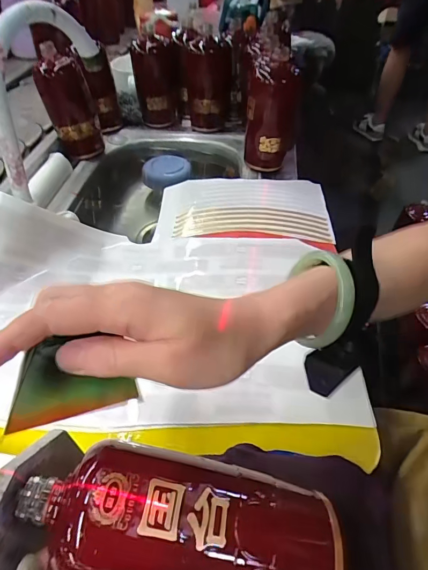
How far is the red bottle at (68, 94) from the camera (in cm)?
67.2
